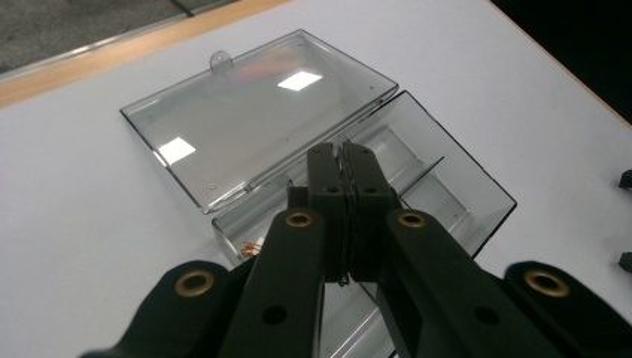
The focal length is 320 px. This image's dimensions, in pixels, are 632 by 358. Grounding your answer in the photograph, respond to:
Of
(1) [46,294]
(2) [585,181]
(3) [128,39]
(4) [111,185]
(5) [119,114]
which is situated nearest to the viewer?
(1) [46,294]

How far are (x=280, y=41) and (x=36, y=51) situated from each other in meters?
1.07

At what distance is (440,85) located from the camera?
13.29 inches

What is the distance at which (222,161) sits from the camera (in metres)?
0.22

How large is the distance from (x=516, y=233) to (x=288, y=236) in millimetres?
280

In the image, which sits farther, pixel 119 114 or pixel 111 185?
pixel 119 114

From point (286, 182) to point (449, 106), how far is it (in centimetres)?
20.1

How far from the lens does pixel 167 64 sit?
0.28 meters

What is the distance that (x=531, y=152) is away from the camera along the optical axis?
326 mm

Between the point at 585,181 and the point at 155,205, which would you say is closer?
the point at 155,205

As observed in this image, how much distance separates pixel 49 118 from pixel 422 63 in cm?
34.0

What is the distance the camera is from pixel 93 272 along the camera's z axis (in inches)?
7.86

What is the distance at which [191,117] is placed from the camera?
0.800 feet

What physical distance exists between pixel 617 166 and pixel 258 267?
445 mm

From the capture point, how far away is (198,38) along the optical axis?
0.976ft

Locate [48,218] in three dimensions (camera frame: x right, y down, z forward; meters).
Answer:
(-0.172, 0.026, 0.207)

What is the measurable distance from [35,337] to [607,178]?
500mm

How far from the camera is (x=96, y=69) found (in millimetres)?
265

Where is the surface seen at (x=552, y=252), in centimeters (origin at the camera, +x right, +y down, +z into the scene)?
(21.0, 6.6, 28.2)

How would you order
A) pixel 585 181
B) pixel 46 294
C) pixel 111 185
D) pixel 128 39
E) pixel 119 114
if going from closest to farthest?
1. pixel 46 294
2. pixel 111 185
3. pixel 119 114
4. pixel 128 39
5. pixel 585 181

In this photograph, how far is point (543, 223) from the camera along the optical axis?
293mm

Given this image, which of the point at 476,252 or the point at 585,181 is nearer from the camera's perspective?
the point at 476,252

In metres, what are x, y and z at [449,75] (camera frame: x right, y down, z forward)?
(0.146, -0.111, 0.347)
